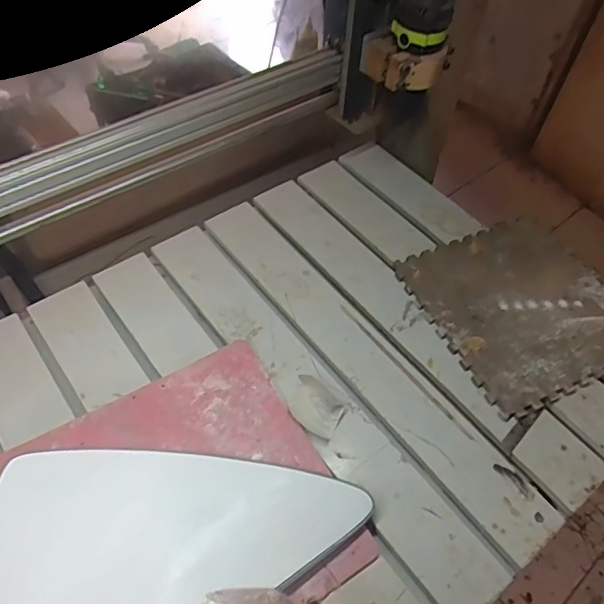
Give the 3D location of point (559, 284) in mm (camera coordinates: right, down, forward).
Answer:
(421, -28, 810)

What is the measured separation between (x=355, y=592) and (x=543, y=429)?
33.3cm

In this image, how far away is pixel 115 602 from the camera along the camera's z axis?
487 mm

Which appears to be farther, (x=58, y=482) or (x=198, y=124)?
(x=198, y=124)

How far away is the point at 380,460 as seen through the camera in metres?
0.636

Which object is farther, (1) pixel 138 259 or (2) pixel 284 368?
(1) pixel 138 259

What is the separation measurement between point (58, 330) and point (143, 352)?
13.2 centimetres

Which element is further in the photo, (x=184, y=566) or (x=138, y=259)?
(x=138, y=259)

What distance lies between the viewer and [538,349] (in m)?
0.724

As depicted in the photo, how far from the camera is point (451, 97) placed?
5.472ft

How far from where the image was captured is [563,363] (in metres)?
0.716

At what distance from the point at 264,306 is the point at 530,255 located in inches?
17.88

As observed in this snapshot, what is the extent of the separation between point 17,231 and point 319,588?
22.79 inches

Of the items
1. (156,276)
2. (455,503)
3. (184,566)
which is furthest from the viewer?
(156,276)

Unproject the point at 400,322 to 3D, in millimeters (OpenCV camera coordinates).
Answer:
(152, 32, 760)

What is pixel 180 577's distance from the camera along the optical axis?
50.9cm

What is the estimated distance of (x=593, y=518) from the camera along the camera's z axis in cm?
134.2

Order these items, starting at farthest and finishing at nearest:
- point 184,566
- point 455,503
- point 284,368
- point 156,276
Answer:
point 156,276 → point 284,368 → point 455,503 → point 184,566

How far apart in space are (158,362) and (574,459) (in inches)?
22.87

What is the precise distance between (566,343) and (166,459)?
592 mm

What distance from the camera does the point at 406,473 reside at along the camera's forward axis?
0.624m

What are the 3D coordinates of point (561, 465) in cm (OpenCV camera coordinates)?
(34.0, 21.4, 64.0)

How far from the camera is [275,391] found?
0.673 metres
